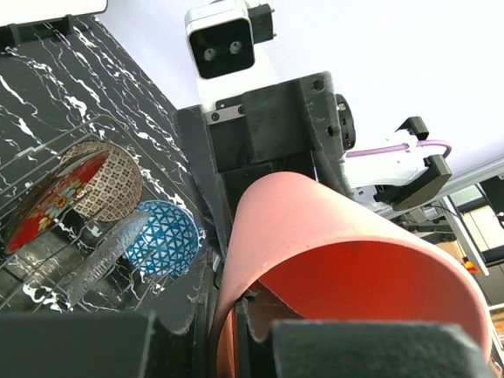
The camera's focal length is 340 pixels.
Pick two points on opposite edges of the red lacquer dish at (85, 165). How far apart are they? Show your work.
Actual span ≈ 12.7 cm
Edge pixels: (7, 243), (94, 152)
Span in the image = √((94 − 7)² + (243 − 152)²) = 126 px
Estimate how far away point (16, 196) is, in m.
0.442
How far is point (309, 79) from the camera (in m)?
0.213
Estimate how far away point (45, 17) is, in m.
0.594
